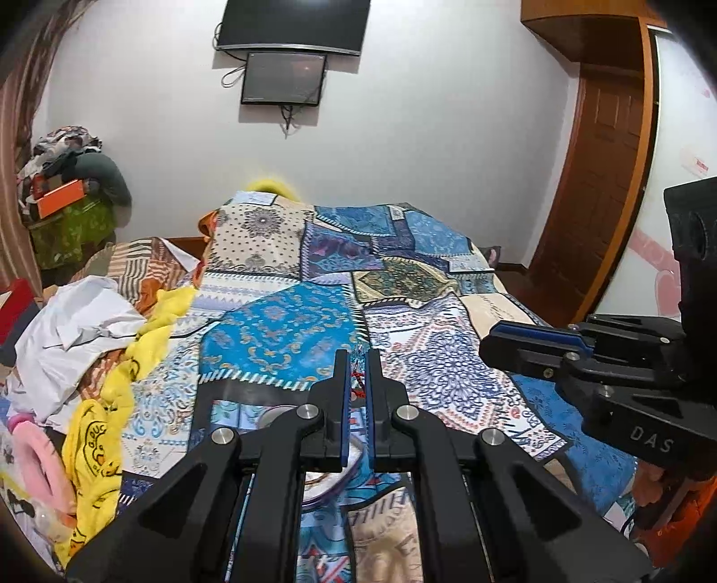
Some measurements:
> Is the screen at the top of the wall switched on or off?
It looks switched off, as the screen is dark.
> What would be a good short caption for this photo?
A black gripper reaches out over a patterned cover in a cluttered room.
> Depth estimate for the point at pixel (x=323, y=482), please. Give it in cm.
18.8cm
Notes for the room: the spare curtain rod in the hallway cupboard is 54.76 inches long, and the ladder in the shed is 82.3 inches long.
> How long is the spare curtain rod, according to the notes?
The spare curtain rod is 54.76 inches long.
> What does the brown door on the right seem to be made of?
It seems to be made of wood.
